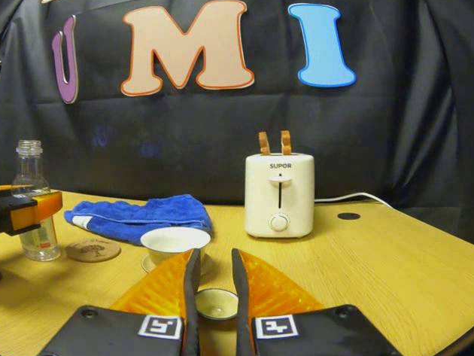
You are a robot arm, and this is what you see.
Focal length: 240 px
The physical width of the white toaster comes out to 12.6 cm.
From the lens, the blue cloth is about 44.0 cm away.
